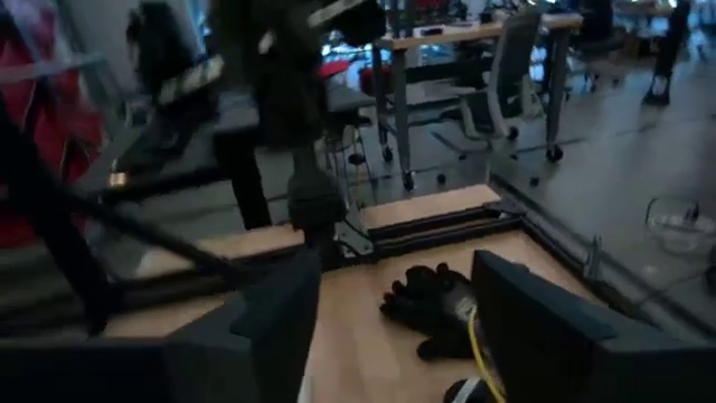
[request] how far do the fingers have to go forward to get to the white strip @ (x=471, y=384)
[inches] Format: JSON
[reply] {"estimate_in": 7.6}
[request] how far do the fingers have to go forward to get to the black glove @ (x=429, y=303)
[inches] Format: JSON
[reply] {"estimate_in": 12.8}
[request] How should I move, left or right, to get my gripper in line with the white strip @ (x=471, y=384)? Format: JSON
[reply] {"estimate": "right"}
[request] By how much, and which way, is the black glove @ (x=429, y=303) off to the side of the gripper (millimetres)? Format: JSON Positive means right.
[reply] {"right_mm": 82}
